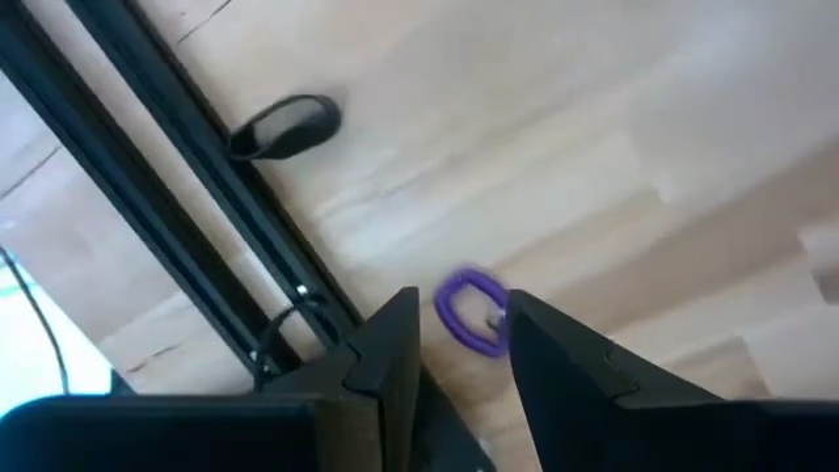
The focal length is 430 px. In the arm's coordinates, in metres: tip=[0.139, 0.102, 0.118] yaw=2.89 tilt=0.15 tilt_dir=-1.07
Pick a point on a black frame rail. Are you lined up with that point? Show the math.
Black frame rail: pixel (198, 157)
Going straight down, the gripper lands at: (466, 221)
Offset right in the picture ≈ -0.138 m
Offset up in the picture ≈ 0.035 m
Picture right, in the arm's axes = (cos(yaw), sin(yaw)) = (cos(2.89), sin(2.89)) = (-0.969, 0.249)
Picture up, in the arm's axes = (-sin(yaw), cos(yaw)) = (-0.249, -0.969)
Move = offset right × picture right + offset up × picture up = -0.138 × (-0.969, 0.249) + 0.035 × (-0.249, -0.969) = (0.125, -0.068) m
Goal = tip + move = (0.139, 0.102) + (0.125, -0.068) = (0.264, 0.034) m
Length of the move = √(0.125² + (-0.068)²) = 0.142 m
Lined up (within 0.02 m)? 0.142 ≥ 0.02, so no
